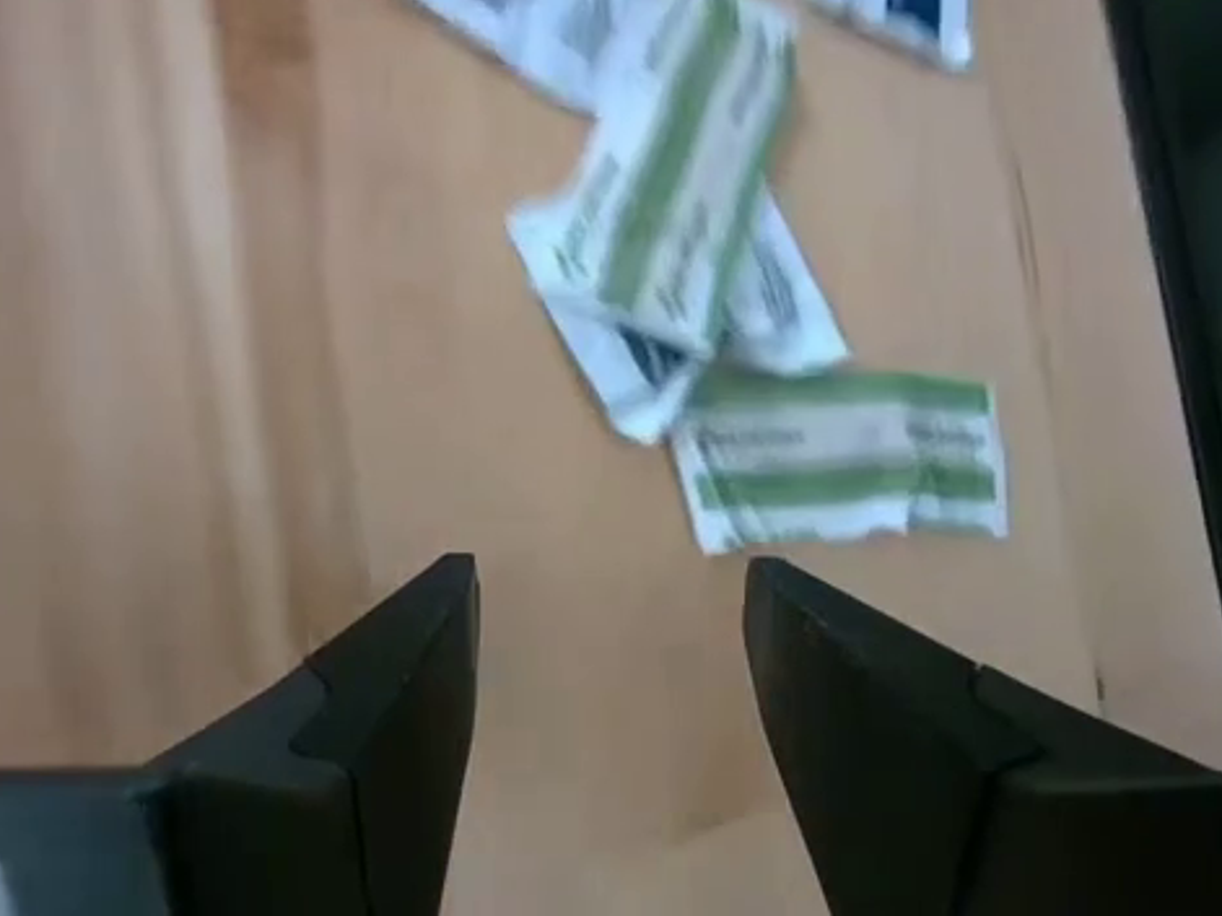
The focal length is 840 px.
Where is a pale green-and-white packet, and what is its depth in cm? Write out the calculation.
Position in the image: (839, 458)
Edges: (833, 375), (844, 541)
Span in pixels = √((844 − 833)² + (541 − 375)²) = 166 px
Real span ≈ 3.4 cm
Depth = focal length × real span ÷ span in pixels = 840 × 3.4 ÷ 166 = 17.2 cm
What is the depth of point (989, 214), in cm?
19.7
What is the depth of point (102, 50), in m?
0.125
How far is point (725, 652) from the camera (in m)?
0.156
